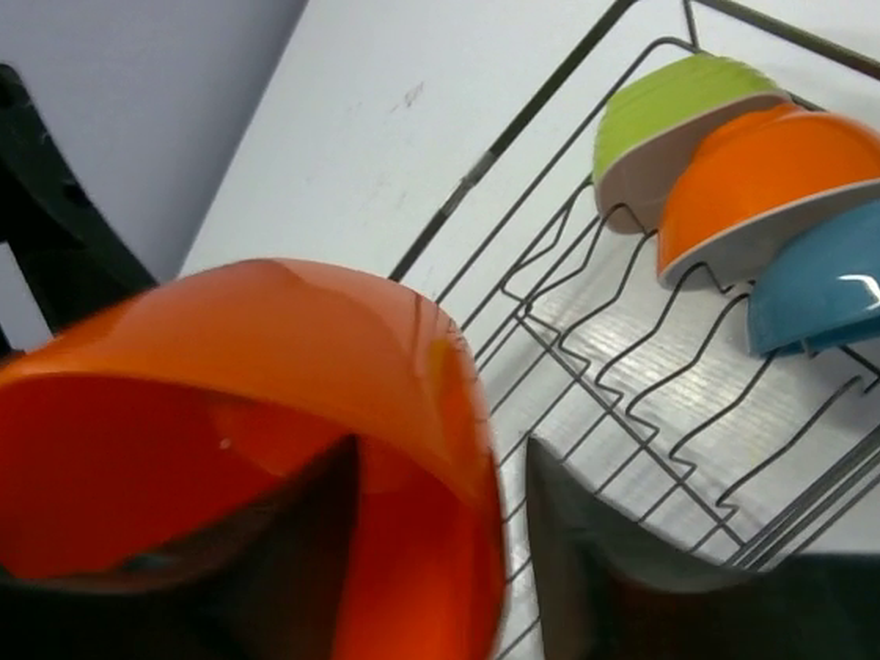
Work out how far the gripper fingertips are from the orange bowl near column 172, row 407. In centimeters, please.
7.9 centimetres
